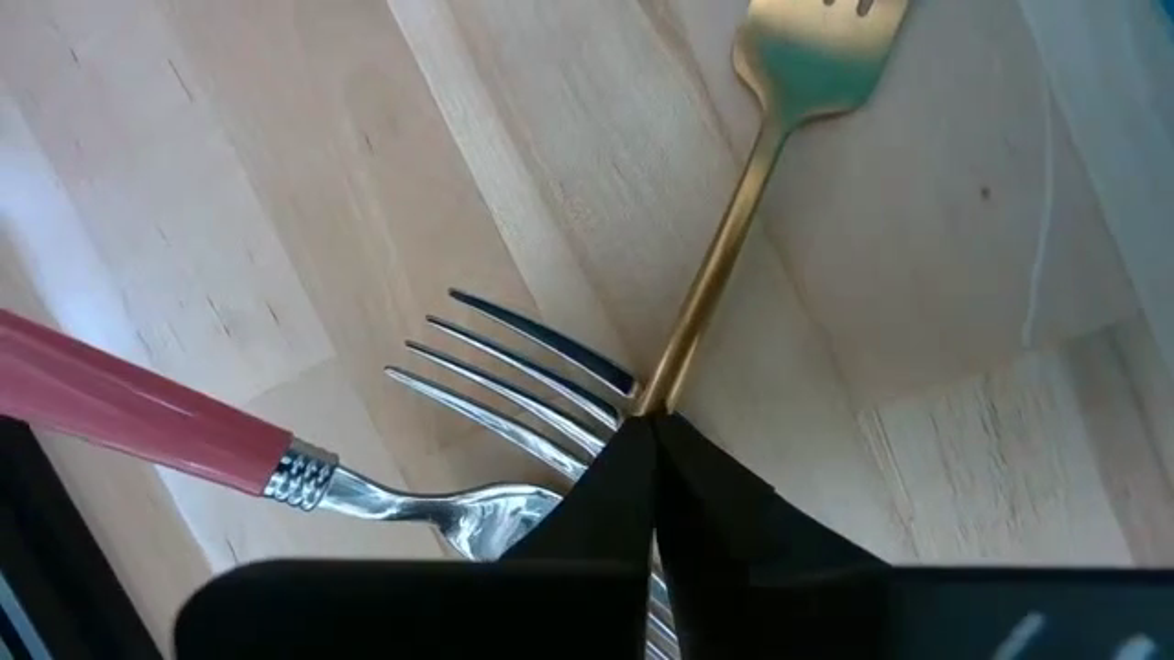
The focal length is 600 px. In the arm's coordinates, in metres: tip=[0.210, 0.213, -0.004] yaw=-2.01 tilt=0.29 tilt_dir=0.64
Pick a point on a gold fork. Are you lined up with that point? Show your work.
Gold fork: pixel (771, 110)
Going straight down, the gripper lands at: (655, 423)
Offset right in the picture ~ 0.019 m
Offset up in the picture ~ 0.058 m
Picture right, in the arm's axes = (cos(yaw), sin(yaw)) = (cos(-2.01), sin(-2.01)) = (-0.425, -0.905)
Picture up, in the arm's axes = (-sin(yaw), cos(yaw)) = (0.905, -0.425)
Move = offset right * picture right + offset up * picture up = 0.019 * (-0.425, -0.905) + 0.058 * (0.905, -0.425) = (0.044, -0.042) m
Target = tip + move = (0.210, 0.213) + (0.044, -0.042) = (0.254, 0.171) m
Distance to move = sqrt(0.044**2 + (-0.042)**2) = 0.061 m
Lined up (within 0.02 m)? 0.061 >= 0.02, so no
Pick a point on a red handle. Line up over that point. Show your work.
Red handle: pixel (127, 396)
Going straight down, the gripper lands at: (655, 423)
Offset right in the picture ~ -0.067 m
Offset up in the picture ~ 0.016 m
Picture right, in the arm's axes = (cos(yaw), sin(yaw)) = (cos(-2.01), sin(-2.01)) = (-0.425, -0.905)
Picture up, in the arm's axes = (-sin(yaw), cos(yaw)) = (0.905, -0.425)
Move = offset right * picture right + offset up * picture up = -0.067 * (-0.425, -0.905) + 0.016 * (0.905, -0.425) = (0.043, 0.054) m
Target = tip + move = (0.210, 0.213) + (0.043, 0.054) = (0.253, 0.267) m
Distance to move = sqrt(0.043**2 + 0.054**2) = 0.069 m
Lined up already (within 0.02 m)? 0.069 >= 0.02, so no
